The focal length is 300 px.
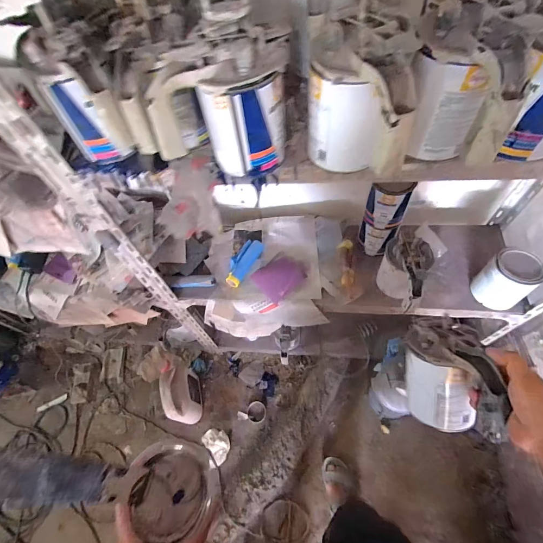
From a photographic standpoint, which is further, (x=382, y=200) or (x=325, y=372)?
(x=325, y=372)

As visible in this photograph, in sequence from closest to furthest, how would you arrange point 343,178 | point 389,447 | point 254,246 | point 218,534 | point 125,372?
point 343,178 < point 254,246 < point 218,534 < point 389,447 < point 125,372

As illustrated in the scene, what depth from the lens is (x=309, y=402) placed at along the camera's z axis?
124.1 cm

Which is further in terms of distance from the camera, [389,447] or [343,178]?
[389,447]

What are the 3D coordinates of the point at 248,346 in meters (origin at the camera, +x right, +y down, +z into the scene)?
(-0.110, 0.351, 1.411)

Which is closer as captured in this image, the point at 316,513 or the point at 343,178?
the point at 343,178

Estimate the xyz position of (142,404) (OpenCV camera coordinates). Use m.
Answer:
(-0.576, 0.591, 1.323)

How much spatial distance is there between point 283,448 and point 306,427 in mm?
118

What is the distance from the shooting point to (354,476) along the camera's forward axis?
1.137 m

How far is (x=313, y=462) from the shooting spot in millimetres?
1149

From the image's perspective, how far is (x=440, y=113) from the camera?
0.371 meters

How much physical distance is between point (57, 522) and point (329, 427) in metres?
1.100

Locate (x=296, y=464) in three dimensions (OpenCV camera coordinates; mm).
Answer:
(90, 722, 1135)

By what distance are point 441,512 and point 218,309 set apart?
1.109 meters

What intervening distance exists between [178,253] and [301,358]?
2.513 ft

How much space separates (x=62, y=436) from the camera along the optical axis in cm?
127.3

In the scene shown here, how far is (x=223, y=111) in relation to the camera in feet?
1.176

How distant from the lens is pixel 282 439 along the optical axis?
1.185 m

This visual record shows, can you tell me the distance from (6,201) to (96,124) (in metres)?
0.278

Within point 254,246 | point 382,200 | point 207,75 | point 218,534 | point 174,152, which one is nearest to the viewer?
point 207,75

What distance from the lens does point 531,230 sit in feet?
3.128

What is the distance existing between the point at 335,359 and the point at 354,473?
417mm

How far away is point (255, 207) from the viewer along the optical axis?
1.122 m
